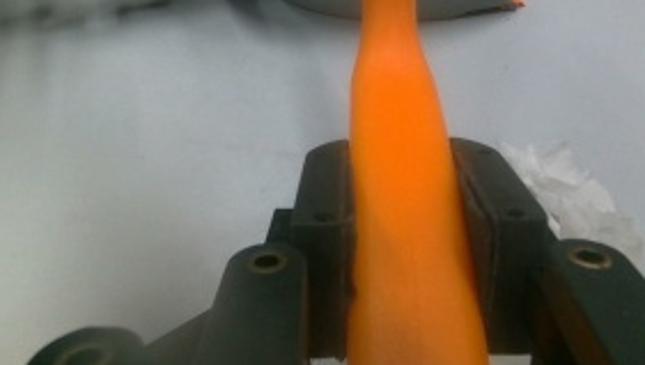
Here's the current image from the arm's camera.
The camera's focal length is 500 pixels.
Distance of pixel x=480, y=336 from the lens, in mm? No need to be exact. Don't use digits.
Seventy-four millimetres.

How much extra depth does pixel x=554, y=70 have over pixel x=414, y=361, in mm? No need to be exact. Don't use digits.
One hundred fifty-five millimetres.

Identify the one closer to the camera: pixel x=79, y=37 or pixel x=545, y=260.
Pixel x=545, y=260.

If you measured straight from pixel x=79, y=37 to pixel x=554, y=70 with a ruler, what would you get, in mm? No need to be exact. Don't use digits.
Two hundred sixty-three millimetres.

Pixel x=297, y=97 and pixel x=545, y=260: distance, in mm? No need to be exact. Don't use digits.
One hundred seventy-eight millimetres.

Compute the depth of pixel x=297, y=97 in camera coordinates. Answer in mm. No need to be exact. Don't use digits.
Two hundred thirty-five millimetres.

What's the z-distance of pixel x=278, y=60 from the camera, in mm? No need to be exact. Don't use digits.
Two hundred fifty-six millimetres.

